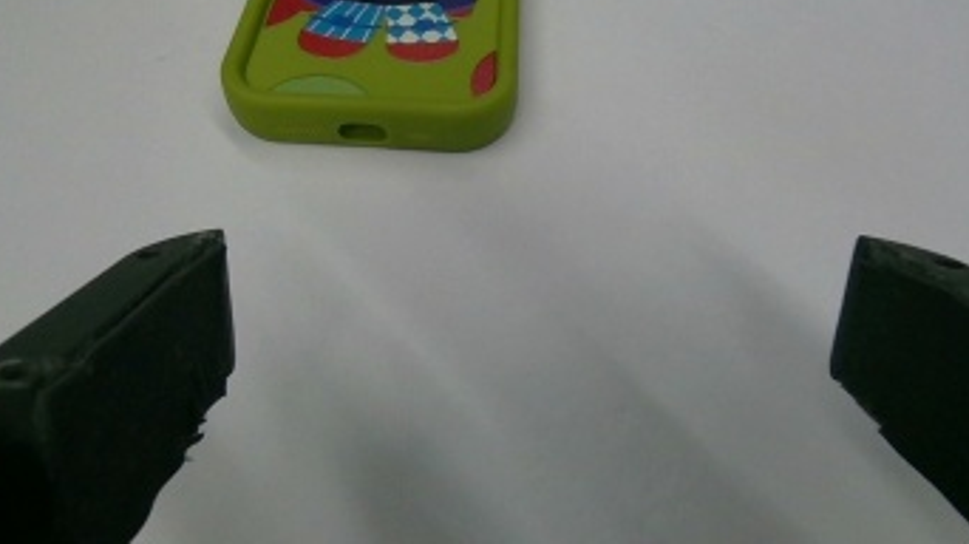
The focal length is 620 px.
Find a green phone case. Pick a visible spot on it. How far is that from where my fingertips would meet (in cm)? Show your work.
Where the fingertips would meet: pixel (519, 239), depth ≈ 11.2 cm
Green phone case: pixel (372, 55), depth ≈ 16.0 cm
Forward = object depth − fingertip depth = 16.0 − 11.2 = 4.8 cm
Right of the fingertips ≈ -3.4 cm
Down from the fingertips ≈ -4.5 cm
Total distance = √(forward² + right² + down²) = √(4.8² + (-3.4)² + (-4.5)²) = 7.4 cm
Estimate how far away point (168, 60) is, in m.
0.17
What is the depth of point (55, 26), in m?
0.18
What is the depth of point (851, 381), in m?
0.08
